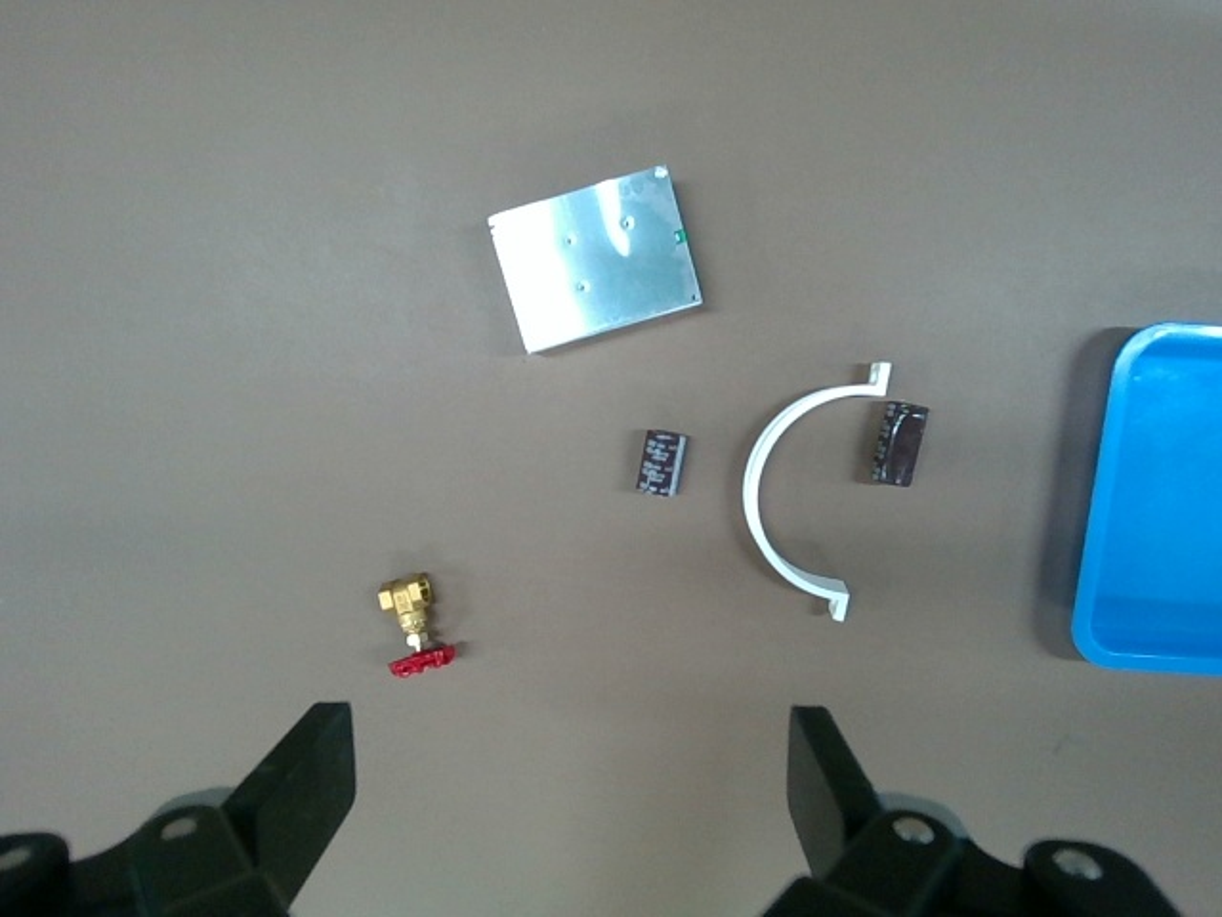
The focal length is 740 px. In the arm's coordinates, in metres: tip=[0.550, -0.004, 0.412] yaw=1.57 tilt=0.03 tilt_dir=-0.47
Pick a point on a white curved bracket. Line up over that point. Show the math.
White curved bracket: pixel (825, 587)
Spot straight below the gripper: (613, 482)
Offset right in the image: about 0.162 m
Offset up in the image: about -0.081 m
Image right, in the arm's axes = (cos(yaw), sin(yaw)) = (cos(1.57), sin(1.57)) = (0.001, 1.000)
Image up, in the arm's axes = (-sin(yaw), cos(yaw)) = (-1.000, 0.001)
Move = offset right * image right + offset up * image up = 0.162 * (0.001, 1.000) + (-0.081) * (-1.000, 0.001) = (0.081, 0.162) m
Goal = tip + move = (0.550, -0.004) + (0.081, 0.162) = (0.631, 0.158) m
Length of the move = sqrt(0.081^2 + 0.162^2) = 0.181 m
Lined up before moving (within 0.02 m)? 0.181 >= 0.02, so no
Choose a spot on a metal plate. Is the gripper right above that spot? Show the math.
Metal plate: pixel (596, 258)
Spot straight below the gripper: (613, 482)
Offset right in the image: about -0.007 m
Offset up in the image: about 0.164 m
Image right, in the arm's axes = (cos(yaw), sin(yaw)) = (cos(1.57), sin(1.57)) = (0.001, 1.000)
Image up, in the arm's axes = (-sin(yaw), cos(yaw)) = (-1.000, 0.001)
Move = offset right * image right + offset up * image up = -0.007 * (0.001, 1.000) + 0.164 * (-1.000, 0.001) = (-0.164, -0.007) m
Goal = tip + move = (0.550, -0.004) + (-0.164, -0.007) = (0.386, -0.011) m
Length of the move = sqrt((-0.164)^2 + (-0.007)^2) = 0.164 m
Lined up (within 0.02 m)? 0.164 >= 0.02, so no
